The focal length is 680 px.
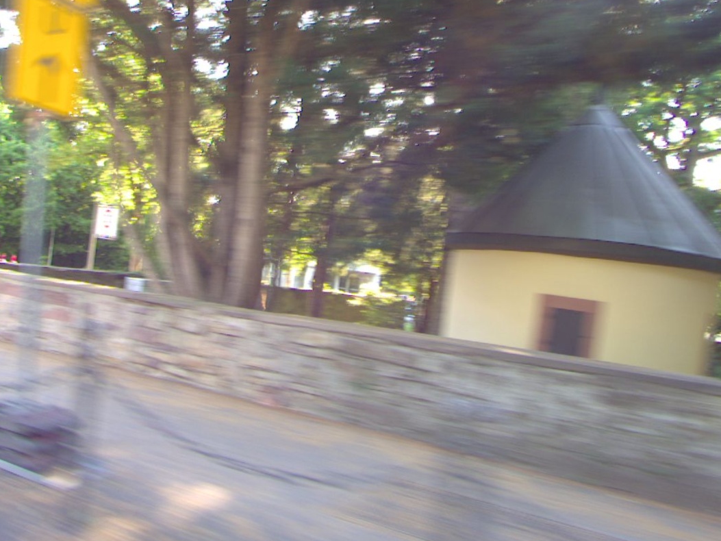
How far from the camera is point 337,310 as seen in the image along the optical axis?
25309mm

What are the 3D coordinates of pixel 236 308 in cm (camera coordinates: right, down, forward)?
(-158, 46, 849)

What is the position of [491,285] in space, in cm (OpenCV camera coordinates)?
(191, 21, 1031)

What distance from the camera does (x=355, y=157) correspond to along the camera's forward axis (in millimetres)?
8466

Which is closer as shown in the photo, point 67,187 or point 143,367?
point 143,367

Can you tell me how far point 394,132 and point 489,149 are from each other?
110 inches

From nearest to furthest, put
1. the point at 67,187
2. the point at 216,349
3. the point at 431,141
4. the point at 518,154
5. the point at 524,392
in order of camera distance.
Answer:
the point at 524,392 → the point at 216,349 → the point at 431,141 → the point at 518,154 → the point at 67,187

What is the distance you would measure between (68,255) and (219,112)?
29.0 m

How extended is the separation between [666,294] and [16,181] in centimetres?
2829

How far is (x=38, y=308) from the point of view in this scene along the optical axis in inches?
335

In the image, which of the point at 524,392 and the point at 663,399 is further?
the point at 524,392

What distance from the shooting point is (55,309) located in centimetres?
835

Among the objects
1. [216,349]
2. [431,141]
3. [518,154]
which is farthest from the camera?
[518,154]

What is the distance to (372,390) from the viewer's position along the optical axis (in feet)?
20.5

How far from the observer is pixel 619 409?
5.30 metres

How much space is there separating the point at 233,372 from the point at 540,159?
632cm

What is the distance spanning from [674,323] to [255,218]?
229 inches

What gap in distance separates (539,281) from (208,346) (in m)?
4.94

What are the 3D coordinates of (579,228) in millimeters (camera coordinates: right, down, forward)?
(2887, -542, 9471)

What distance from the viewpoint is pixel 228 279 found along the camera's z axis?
8777mm

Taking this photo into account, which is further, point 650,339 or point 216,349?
point 650,339

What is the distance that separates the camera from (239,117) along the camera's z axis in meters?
8.70

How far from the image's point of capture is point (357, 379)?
6.31 meters
